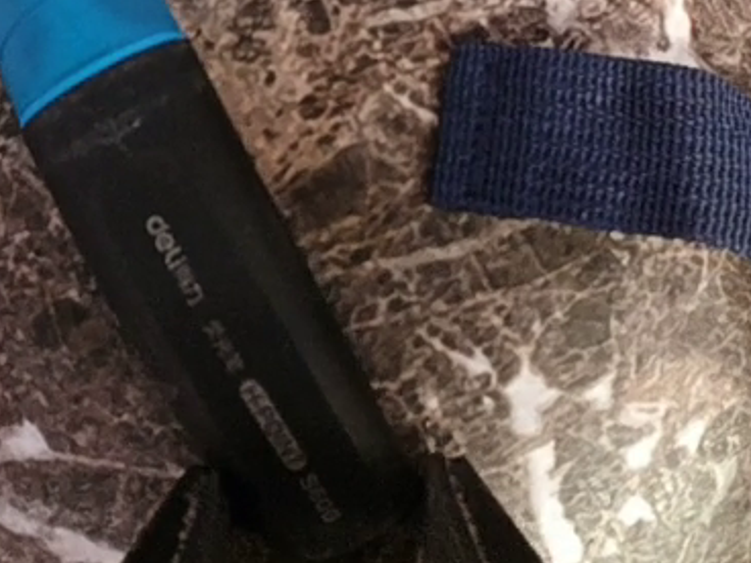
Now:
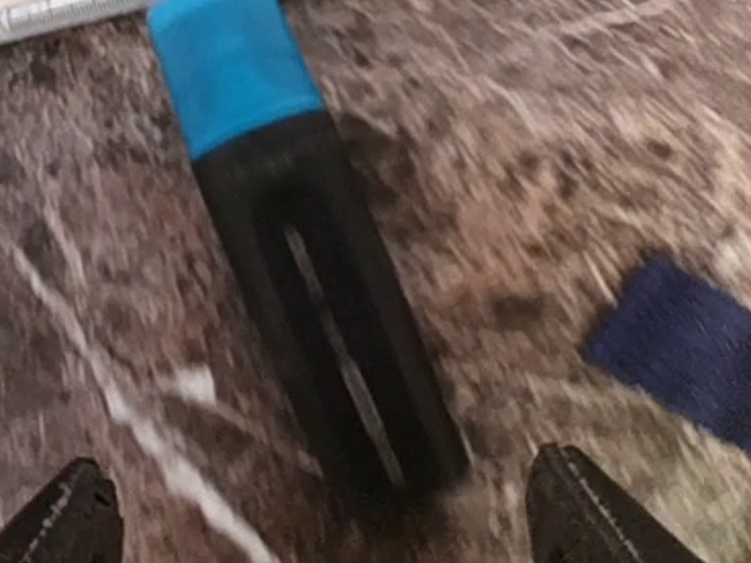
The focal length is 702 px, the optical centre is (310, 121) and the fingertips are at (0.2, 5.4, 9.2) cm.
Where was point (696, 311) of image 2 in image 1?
[545, 89]
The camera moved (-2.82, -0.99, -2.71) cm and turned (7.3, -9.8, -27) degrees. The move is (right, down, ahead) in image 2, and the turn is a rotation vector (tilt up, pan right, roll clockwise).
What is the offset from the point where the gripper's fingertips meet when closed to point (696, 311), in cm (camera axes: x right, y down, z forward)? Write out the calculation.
Match in image 1: (545, 89)
Lens distortion: too large to triangulate
Estimated depth ~ 11.3 cm
Right of the camera ~ 7.1 cm
Down from the camera ~ 3.5 cm
From the fingertips = (right, down, depth) - fingertips = (7.1, 3.5, 11.3) - (0.2, 5.4, 9.2) = (6.9, -1.9, 2.1) cm
Between the fingers? no
